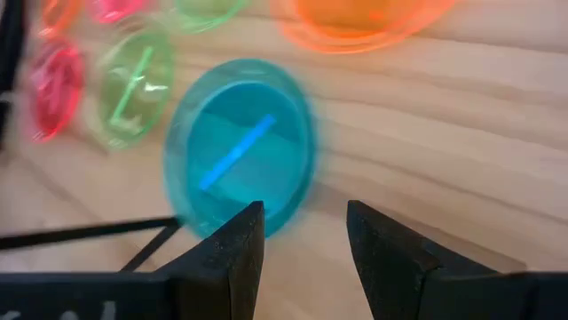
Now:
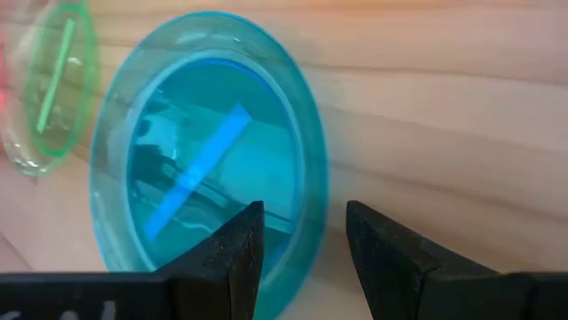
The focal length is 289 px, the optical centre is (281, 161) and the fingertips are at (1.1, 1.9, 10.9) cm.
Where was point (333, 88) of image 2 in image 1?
[332, 110]
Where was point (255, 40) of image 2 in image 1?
[282, 79]
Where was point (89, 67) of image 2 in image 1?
[165, 80]
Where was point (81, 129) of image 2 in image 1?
[157, 122]
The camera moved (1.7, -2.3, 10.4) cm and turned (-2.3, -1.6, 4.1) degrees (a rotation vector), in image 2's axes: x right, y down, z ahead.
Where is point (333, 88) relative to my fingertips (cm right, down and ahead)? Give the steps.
Match in image 1: (332, 110)
Lens distortion: small
Corrected for the turn = (332, 110) rotated by (2.3, 1.6, -4.1) degrees = (337, 94)
Shift in y = 94 - 88 = 6 px, too small to triangulate
Estimated depth ≈ 11.8 cm
Right of the camera = (x - centre x) × depth / focal length = (333 - 281) × 11.8 / 289 = 2.1 cm
Down from the camera = (y - centre y) × depth / focal length = (88 - 161) × 11.8 / 289 = -3.0 cm
Offset = (right, down, depth) - fingertips = (2.1, -3.0, 11.8) - (1.1, 1.9, 10.9) = (1.0, -4.9, 0.9) cm
Would closing now pinch that exact spot? no
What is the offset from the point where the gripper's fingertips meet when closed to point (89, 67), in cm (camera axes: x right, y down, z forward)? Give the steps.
Match in image 1: (165, 80)
Lens distortion: small
Corrected for the turn = (165, 80) rotated by (2.3, 1.6, -4.1) degrees = (167, 77)
Shift in x = 167 - 89 = 78 px
Pixels from centre = 167 - 281 = -114 px
Depth = (focal length × move right - pixels from centre × move ahead) / shift = (289 × 1.7 - (-114) × 10.4) / 78 = (491.3 - (-1185.6)) / 78 = 1676.9 / 78 = 21.5 cm
Right of the camera ≈ -14.5 cm
Down from the camera ≈ -7.1 cm
Offset = (right, down, depth) - fingertips = (-14.5, -7.1, 21.5) - (1.1, 1.9, 10.9) = (-15.6, -9.0, 10.6) cm
Would closing now pinch that exact spot? no
